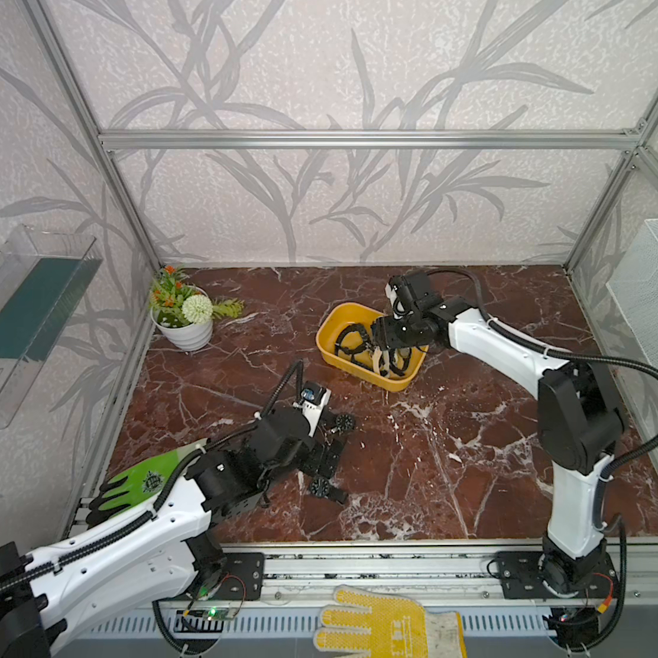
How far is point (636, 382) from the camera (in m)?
1.009
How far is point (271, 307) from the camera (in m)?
1.144
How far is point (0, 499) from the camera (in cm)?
72.1
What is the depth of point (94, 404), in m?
0.983
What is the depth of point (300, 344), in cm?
106.5
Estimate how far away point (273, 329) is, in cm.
109.5
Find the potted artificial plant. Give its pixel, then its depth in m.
(182, 313), 0.941 m
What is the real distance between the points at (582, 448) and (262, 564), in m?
0.566
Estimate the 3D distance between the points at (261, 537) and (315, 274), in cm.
66.4
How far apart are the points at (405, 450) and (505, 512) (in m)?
0.215
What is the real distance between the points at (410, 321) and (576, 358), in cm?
31.0
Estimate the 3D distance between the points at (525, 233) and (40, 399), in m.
1.199
